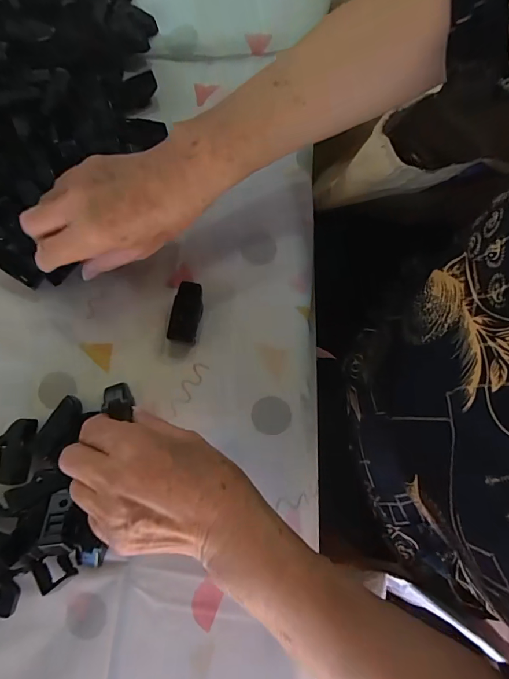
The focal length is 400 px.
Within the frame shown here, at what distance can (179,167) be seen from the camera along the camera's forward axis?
27.4cm

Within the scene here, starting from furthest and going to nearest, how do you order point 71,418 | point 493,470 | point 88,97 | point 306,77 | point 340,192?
1. point 340,192
2. point 88,97
3. point 71,418
4. point 306,77
5. point 493,470

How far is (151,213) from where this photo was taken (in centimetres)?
28.3

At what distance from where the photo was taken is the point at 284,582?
0.731 feet

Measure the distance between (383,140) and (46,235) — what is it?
0.28 m

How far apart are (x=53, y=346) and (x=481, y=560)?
1.119 feet

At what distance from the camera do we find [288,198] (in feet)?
1.22

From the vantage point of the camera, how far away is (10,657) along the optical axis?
0.942ft

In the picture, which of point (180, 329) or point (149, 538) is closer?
point (149, 538)

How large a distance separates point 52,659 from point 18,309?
10.77 inches

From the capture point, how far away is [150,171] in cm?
27.6

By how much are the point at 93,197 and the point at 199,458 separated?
7.43 inches

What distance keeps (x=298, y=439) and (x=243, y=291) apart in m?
0.14

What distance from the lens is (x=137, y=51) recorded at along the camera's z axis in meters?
0.39

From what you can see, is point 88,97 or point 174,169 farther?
point 88,97

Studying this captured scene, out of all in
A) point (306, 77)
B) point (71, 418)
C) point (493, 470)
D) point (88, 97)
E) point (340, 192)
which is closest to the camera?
point (493, 470)

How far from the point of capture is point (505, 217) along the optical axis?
0.25 m

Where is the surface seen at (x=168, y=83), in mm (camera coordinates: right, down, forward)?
(-85, -251, 397)

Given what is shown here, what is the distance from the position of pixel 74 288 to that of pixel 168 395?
0.412 feet

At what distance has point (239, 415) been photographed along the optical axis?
0.33 m

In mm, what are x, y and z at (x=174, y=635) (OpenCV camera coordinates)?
(-60, 219, 292)

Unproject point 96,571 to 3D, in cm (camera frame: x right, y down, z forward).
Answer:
(-12.1, 17.7, 30.1)
